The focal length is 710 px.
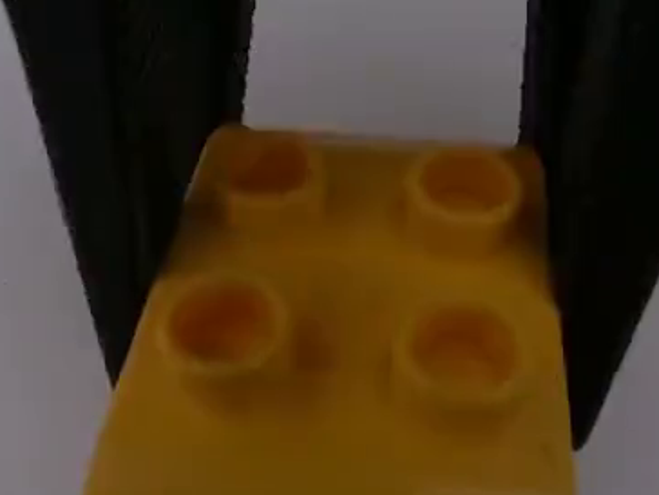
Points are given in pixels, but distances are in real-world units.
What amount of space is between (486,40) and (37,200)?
0.118 m

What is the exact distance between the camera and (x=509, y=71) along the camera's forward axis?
18.2 centimetres

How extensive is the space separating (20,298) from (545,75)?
0.332 feet

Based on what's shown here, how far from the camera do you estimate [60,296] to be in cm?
13.2

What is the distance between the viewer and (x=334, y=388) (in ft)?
0.155

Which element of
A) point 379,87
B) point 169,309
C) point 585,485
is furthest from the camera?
point 379,87

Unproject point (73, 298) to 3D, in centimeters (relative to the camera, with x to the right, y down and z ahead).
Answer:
(-4.8, 1.0, 13.1)

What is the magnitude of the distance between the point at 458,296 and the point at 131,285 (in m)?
0.028

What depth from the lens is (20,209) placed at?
0.479 feet

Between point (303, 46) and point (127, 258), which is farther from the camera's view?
point (303, 46)

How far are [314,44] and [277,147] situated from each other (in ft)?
0.437

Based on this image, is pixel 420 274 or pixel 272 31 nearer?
pixel 420 274

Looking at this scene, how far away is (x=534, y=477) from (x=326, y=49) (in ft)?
0.515

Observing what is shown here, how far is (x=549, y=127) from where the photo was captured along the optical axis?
75mm

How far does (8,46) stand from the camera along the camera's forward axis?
0.603ft

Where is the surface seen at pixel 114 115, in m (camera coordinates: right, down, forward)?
(-0.016, -0.010, 0.053)

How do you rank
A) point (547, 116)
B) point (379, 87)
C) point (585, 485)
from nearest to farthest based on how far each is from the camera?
1. point (547, 116)
2. point (585, 485)
3. point (379, 87)

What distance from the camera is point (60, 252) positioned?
0.455 feet

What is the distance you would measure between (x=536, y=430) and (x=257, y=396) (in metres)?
0.019

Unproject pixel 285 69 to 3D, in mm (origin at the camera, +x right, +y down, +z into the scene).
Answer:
(-11, -43, 180)

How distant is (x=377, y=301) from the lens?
5.2 centimetres

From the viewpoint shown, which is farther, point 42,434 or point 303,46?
point 303,46

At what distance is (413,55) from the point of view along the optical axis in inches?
7.29
